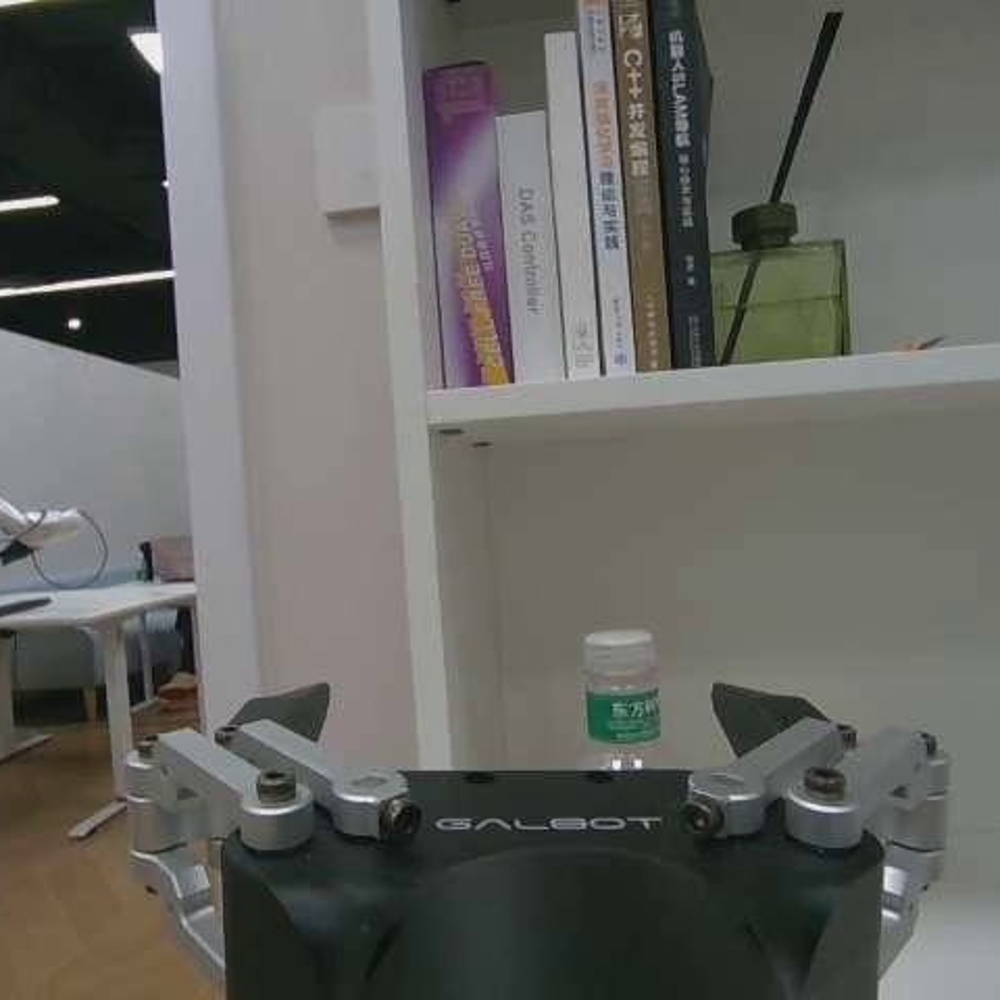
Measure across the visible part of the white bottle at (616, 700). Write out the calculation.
Physical size: about 3.9 cm
Edge pixels: (586, 700), (657, 700)
Size in pixels = 657 - 586 = 71 px
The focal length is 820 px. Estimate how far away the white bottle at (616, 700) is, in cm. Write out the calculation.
Depth = focal length * physical size / size in pixels = 820 * 3.9 / 71 = 45.0 cm
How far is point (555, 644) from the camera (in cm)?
67.2
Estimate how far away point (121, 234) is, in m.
6.311
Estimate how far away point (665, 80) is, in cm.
47.0
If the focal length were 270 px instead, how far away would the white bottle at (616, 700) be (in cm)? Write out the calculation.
Depth = focal length * physical size / size in pixels = 270 * 3.9 / 71 = 14.8 cm
